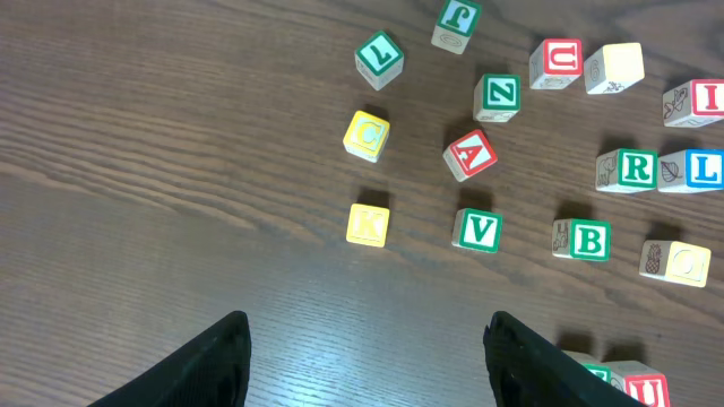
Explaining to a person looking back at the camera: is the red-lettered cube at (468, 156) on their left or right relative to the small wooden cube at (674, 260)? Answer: right
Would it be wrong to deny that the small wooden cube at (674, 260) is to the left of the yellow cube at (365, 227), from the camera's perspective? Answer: no
